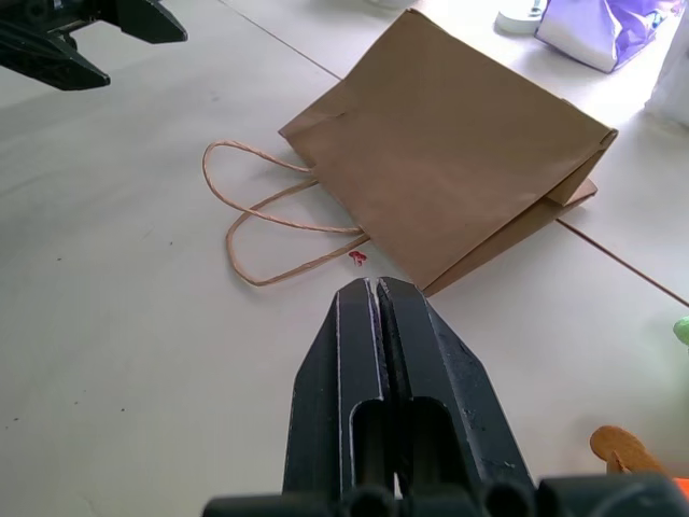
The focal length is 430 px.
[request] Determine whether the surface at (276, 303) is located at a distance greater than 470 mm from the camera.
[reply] nope
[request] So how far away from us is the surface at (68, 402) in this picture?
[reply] About 233 mm.
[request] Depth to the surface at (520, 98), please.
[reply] Its depth is about 279 mm.
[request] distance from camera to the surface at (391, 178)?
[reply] 302 mm from the camera.
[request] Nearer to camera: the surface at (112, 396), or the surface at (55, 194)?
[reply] Looks like the surface at (112, 396).
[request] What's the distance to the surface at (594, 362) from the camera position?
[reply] About 235 mm from the camera.
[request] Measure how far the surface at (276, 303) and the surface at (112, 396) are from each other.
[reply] That's roughly 104 mm.
